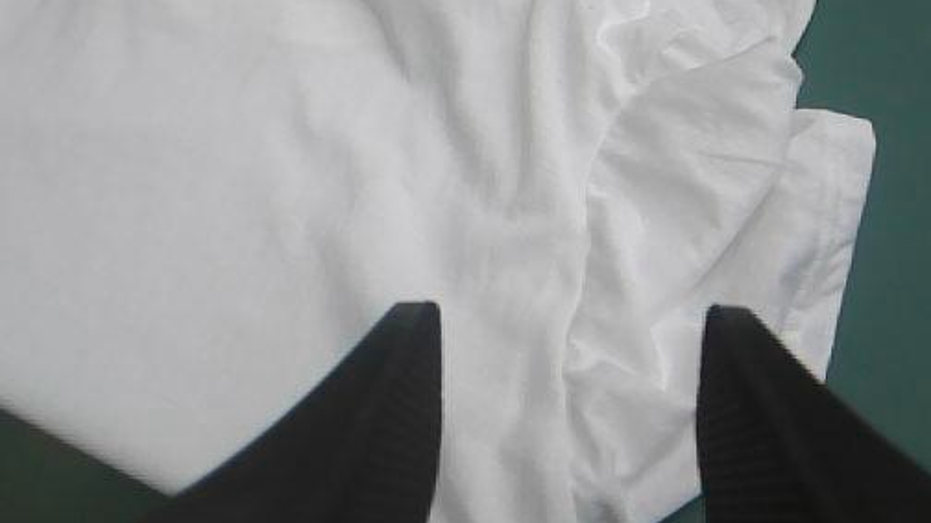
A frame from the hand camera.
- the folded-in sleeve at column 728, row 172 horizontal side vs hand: Right
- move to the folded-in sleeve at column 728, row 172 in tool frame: 60 mm right, 60 mm down, 205 mm forward
